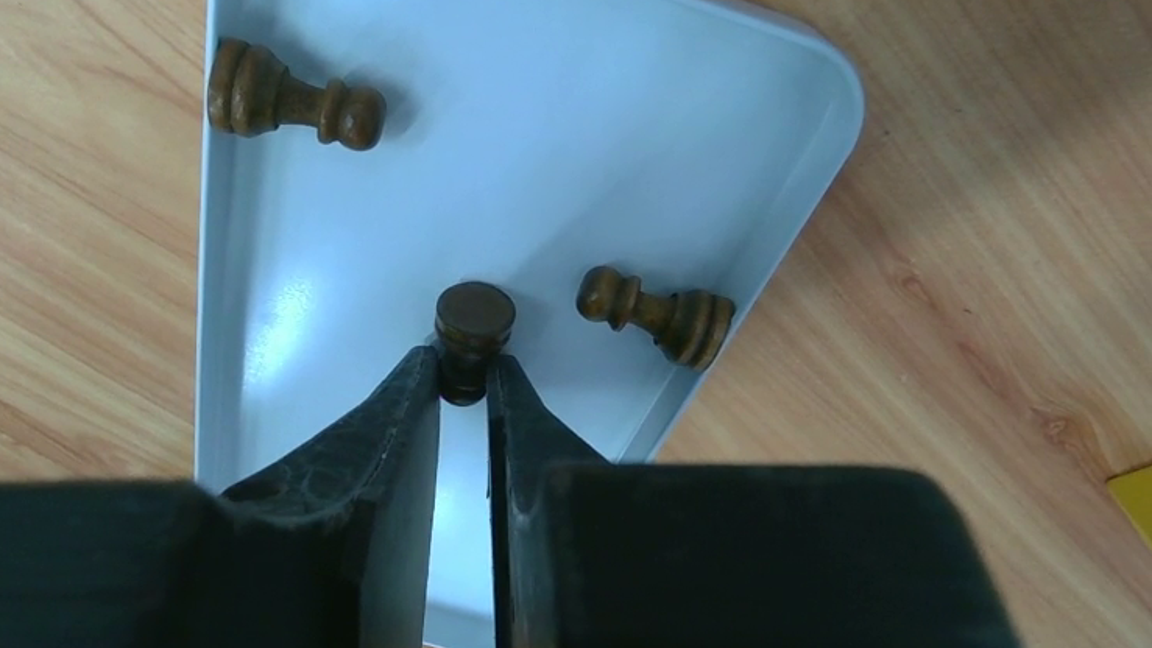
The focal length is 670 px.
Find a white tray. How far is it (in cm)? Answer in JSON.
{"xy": [569, 119], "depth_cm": 11.5}
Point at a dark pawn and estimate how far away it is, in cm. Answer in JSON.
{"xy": [476, 318], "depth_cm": 13.1}
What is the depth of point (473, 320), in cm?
13.1
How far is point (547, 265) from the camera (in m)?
0.132
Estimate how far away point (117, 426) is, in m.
0.179
